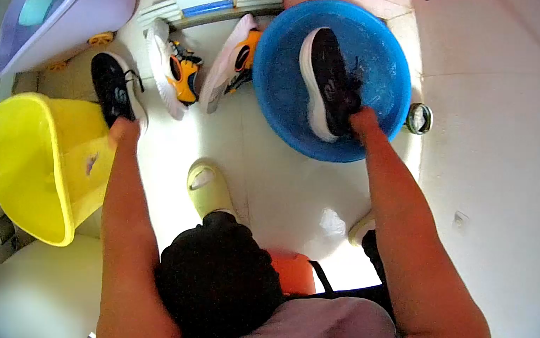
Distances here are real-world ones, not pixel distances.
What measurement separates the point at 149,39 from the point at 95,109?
21.2cm

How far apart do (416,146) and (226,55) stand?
0.644 metres

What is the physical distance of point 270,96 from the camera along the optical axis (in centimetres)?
44.4

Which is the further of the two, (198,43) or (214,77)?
(198,43)

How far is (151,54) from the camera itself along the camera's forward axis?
1.256 ft

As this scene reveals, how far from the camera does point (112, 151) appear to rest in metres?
0.382

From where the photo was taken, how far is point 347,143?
0.508 m

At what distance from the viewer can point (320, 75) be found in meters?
0.451

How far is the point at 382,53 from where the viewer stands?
0.432 m

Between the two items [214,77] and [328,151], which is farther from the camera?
[328,151]

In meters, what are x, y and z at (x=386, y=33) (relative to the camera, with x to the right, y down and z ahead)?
(0.295, -0.342, 0.412)

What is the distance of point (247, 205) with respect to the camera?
2.045ft

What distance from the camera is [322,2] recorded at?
15.79 inches

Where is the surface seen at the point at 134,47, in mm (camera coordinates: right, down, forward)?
(-384, -337, 452)

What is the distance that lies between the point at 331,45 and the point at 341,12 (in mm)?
103

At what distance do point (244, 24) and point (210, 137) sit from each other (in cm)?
29.9

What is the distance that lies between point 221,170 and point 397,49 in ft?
1.866

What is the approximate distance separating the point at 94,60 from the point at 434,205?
111.9cm

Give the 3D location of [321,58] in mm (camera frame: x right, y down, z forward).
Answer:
(116, -252, 442)

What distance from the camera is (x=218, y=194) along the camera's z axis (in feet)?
1.839
